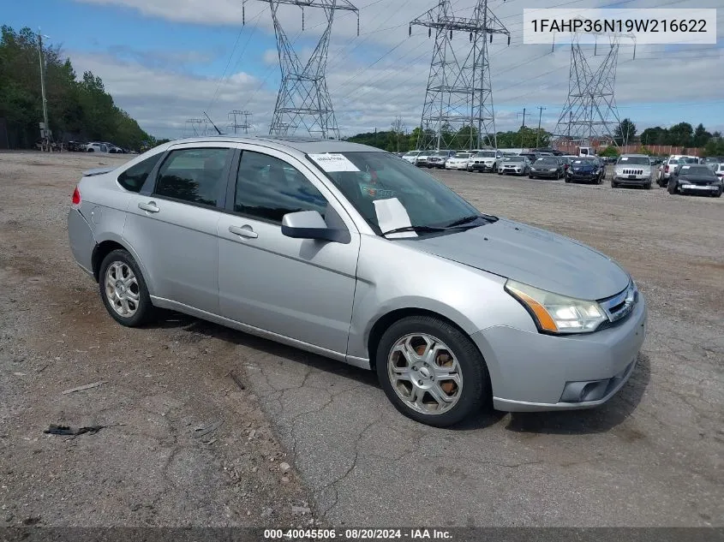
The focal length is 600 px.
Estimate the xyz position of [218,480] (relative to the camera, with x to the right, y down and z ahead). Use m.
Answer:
(-0.73, 1.06, 3.06)

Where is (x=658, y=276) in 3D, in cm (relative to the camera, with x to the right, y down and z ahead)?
(387, 7, 787)

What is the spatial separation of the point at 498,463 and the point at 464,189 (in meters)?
21.4

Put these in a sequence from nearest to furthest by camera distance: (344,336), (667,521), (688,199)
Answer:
(667,521)
(344,336)
(688,199)

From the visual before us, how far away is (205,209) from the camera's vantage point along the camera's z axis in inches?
178

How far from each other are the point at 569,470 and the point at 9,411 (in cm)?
329

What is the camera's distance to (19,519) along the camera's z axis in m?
2.71

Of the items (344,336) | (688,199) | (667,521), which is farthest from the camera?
(688,199)

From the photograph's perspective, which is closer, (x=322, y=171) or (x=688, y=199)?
(x=322, y=171)

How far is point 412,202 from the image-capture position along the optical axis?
4.38 m

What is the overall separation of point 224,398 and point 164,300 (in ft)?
4.08

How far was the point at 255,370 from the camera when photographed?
4.42 metres

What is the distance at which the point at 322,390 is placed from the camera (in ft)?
13.5

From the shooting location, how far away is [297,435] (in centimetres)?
350

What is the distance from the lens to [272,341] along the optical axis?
4.71m

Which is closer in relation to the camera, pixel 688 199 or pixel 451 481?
pixel 451 481

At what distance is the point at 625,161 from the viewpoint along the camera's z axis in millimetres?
28656

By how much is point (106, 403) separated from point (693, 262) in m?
8.49

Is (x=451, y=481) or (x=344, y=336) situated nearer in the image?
(x=451, y=481)

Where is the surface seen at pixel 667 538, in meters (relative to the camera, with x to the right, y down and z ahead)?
(1.38, 1.20, 2.71)

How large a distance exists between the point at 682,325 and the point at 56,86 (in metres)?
79.5

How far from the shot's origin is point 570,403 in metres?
3.35

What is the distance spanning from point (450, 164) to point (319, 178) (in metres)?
45.3
